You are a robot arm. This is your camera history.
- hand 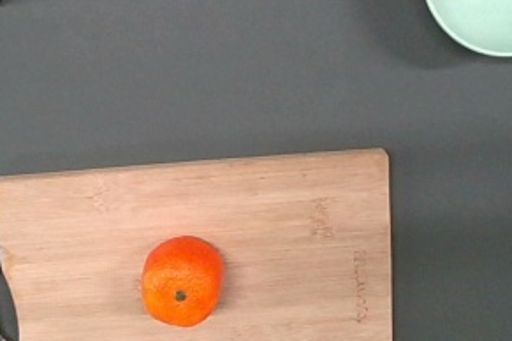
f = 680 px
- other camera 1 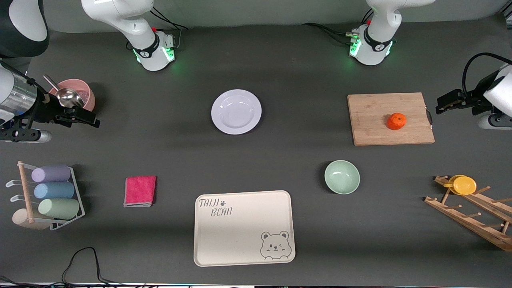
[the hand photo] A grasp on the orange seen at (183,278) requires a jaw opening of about 6 cm.
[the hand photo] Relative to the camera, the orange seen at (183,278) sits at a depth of 53 cm.
